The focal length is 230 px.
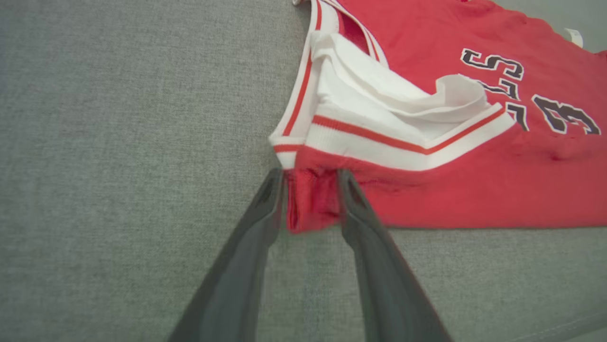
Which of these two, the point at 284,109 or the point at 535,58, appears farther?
the point at 535,58

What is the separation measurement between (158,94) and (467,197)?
202 mm

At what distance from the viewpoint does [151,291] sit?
102 millimetres

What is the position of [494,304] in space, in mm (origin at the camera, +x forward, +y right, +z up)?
(137, 119, -88)

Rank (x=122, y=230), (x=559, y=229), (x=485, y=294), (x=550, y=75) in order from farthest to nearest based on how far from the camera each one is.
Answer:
1. (x=550, y=75)
2. (x=559, y=229)
3. (x=485, y=294)
4. (x=122, y=230)

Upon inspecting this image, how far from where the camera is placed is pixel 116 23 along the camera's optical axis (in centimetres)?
14.3

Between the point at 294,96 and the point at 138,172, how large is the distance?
9.4cm

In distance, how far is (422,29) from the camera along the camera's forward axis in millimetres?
197

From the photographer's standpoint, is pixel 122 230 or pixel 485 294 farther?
pixel 485 294

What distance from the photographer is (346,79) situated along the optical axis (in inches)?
5.62

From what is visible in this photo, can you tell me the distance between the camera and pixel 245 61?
5.92 inches

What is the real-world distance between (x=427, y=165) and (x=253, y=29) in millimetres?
149

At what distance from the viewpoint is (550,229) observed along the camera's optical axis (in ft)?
0.526

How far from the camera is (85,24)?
0.455 feet

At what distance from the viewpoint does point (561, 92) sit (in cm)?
21.8

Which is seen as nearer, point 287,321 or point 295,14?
point 287,321

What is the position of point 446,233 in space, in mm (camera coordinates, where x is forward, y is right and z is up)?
(140, 88, -43)

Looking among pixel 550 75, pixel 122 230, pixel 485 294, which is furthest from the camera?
pixel 550 75

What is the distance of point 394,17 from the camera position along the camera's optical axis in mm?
196

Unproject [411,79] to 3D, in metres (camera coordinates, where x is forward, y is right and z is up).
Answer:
(0.177, 0.084, 0.065)

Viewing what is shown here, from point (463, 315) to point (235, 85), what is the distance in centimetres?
19.3

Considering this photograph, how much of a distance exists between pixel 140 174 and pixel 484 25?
0.323 meters

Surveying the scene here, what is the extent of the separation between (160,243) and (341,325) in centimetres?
9.8
